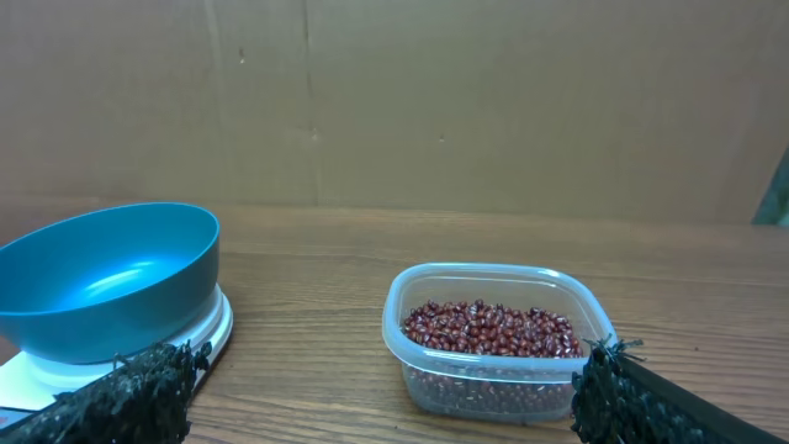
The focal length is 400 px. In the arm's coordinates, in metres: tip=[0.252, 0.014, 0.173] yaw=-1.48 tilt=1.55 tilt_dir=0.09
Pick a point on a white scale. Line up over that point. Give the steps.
White scale: pixel (37, 378)
Going straight down, the gripper lands: below the image
Error right in the image ≈ -0.258 m
Error up in the image ≈ 0.139 m
Image right, in the arm's axes = (cos(yaw), sin(yaw)) = (cos(-1.48), sin(-1.48)) = (0.091, -0.996)
Image up, in the arm's axes = (-sin(yaw), cos(yaw)) = (0.996, 0.091)
Move = error right * image right + error up * image up = -0.258 * (0.091, -0.996) + 0.139 * (0.996, 0.091) = (0.115, 0.270) m
Target = tip + move = (0.252, 0.014) + (0.115, 0.270) = (0.367, 0.284) m
Length of the move = sqrt(0.115^2 + 0.270^2) = 0.293 m
Lined up before moving (within 0.02 m)? 0.293 >= 0.02, so no
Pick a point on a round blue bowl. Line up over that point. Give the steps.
Round blue bowl: pixel (107, 275)
Going straight down, the gripper lands: below the image
Error right in the image ≈ -0.268 m
Error up in the image ≈ 0.243 m
Image right, in the arm's axes = (cos(yaw), sin(yaw)) = (cos(-1.48), sin(-1.48)) = (0.091, -0.996)
Image up, in the arm's axes = (-sin(yaw), cos(yaw)) = (0.996, 0.091)
Move = error right * image right + error up * image up = -0.268 * (0.091, -0.996) + 0.243 * (0.996, 0.091) = (0.218, 0.289) m
Target = tip + move = (0.252, 0.014) + (0.218, 0.289) = (0.470, 0.303) m
Length of the move = sqrt(0.218^2 + 0.289^2) = 0.362 m
Lined up before moving (within 0.02 m)? 0.362 >= 0.02, so no
